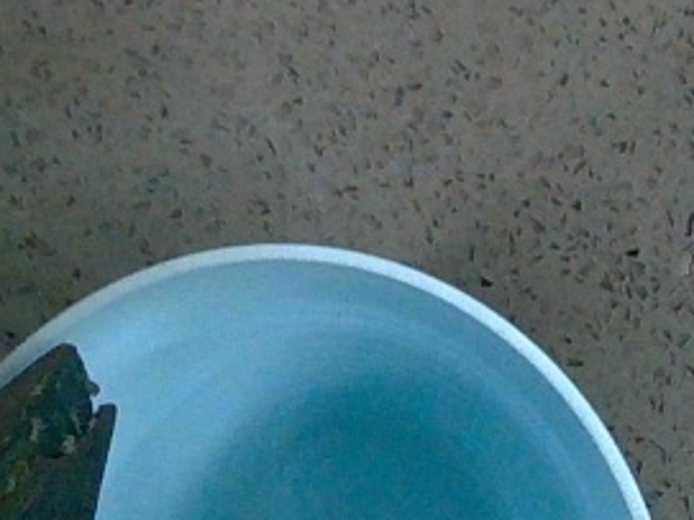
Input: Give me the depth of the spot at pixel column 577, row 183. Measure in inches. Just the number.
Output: 7.5
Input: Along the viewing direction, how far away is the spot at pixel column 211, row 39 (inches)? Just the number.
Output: 8.1
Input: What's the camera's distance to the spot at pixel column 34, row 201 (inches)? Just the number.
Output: 8.0
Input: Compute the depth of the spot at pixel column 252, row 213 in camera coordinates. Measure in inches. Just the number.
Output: 7.8
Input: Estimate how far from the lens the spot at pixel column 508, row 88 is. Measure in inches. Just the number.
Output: 7.7
